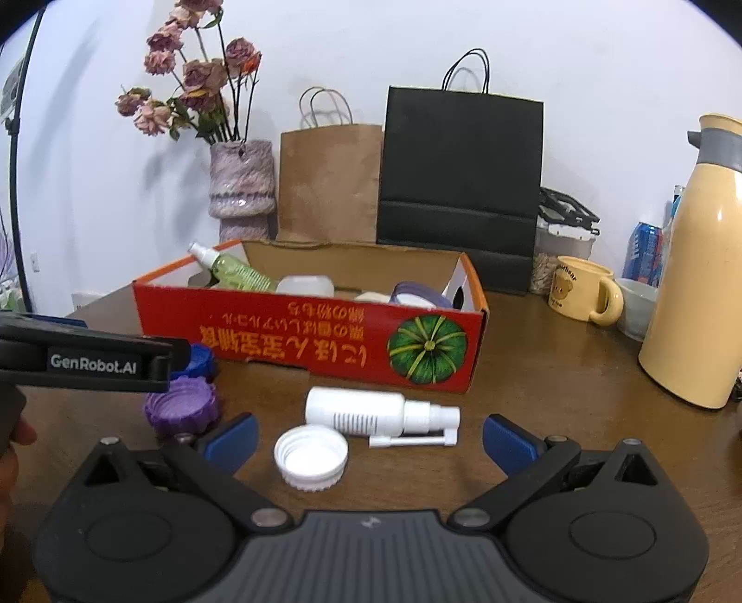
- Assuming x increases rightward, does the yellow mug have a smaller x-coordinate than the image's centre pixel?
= no
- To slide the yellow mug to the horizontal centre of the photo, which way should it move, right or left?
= left
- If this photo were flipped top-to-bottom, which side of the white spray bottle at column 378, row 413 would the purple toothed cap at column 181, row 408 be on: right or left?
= left
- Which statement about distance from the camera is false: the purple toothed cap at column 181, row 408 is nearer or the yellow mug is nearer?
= the yellow mug is nearer
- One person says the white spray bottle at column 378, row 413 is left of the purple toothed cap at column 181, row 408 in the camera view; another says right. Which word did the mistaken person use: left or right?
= left
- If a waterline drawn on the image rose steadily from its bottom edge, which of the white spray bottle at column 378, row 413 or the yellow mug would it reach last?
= the yellow mug
